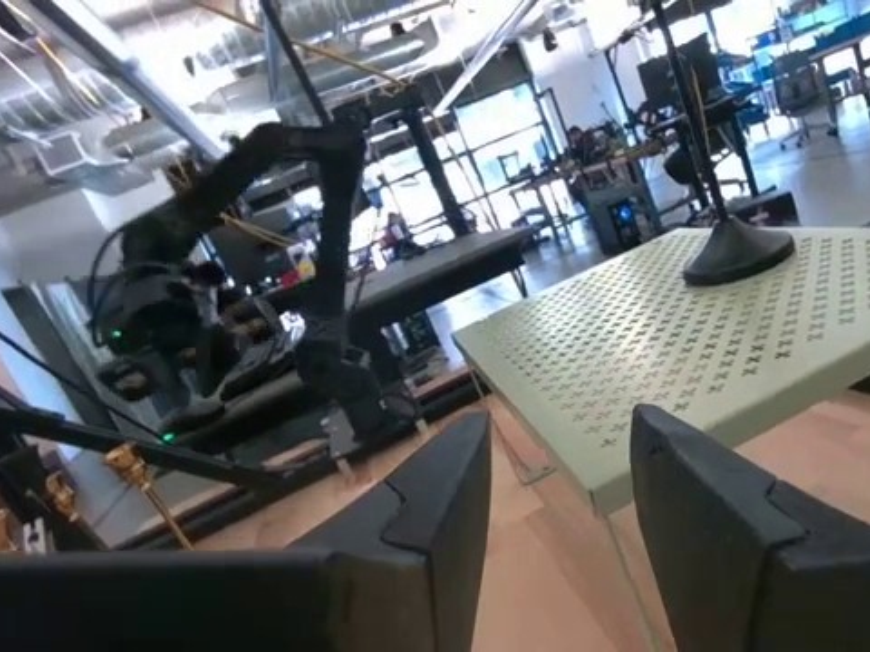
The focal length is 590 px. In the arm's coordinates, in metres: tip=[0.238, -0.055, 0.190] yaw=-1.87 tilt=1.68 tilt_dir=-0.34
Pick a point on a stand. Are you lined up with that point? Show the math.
Stand: pixel (787, 335)
Spot straight below the gripper: below the picture
Error right in the picture ≈ 0.095 m
Error up in the picture ≈ 0.146 m
Picture right, in the arm's axes = (cos(yaw), sin(yaw)) = (cos(-1.87), sin(-1.87)) = (-0.295, -0.956)
Picture up, in the arm's axes = (-sin(yaw), cos(yaw)) = (0.956, -0.295)
Move = error right × picture right + error up × picture up = 0.095 × (-0.295, -0.956) + 0.146 × (0.956, -0.295) = (0.112, -0.134) m
Goal = tip + move = (0.238, -0.055) + (0.112, -0.134) = (0.350, -0.189) m
Distance to move = √(0.112² + (-0.134)²) = 0.175 m
Lined up (within 0.02 m)? 0.175 ≥ 0.02, so no
